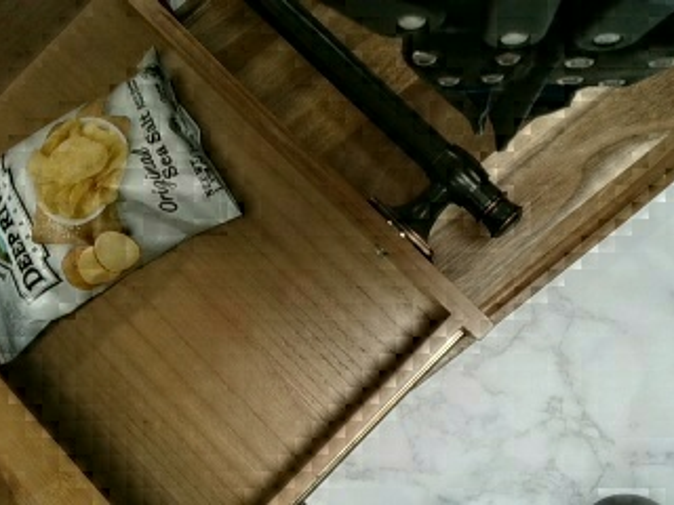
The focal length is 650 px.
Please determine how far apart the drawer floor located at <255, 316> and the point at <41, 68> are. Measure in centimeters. 23.5 centimeters
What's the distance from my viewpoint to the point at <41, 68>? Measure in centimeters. 46.7 centimeters
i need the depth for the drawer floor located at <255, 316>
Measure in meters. 0.430 meters
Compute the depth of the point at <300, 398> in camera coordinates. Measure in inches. 16.6 inches
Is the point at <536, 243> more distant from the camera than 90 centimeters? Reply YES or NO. NO
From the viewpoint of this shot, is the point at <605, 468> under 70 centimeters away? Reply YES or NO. YES
